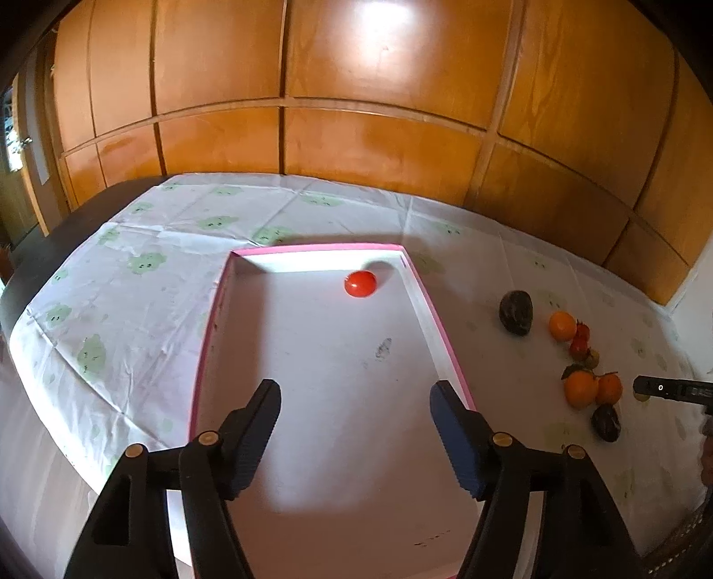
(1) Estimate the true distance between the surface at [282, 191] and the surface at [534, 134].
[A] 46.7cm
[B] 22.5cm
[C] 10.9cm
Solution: A
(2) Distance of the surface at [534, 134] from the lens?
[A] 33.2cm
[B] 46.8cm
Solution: A
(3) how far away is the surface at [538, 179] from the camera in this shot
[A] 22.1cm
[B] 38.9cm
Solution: B
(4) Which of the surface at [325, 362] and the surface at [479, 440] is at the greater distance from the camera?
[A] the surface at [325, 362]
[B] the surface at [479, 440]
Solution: A
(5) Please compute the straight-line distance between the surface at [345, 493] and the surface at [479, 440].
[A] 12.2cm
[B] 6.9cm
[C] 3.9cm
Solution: A
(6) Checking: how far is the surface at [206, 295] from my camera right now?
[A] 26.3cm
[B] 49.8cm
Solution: A
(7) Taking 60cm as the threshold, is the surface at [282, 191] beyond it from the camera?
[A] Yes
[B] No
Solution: B
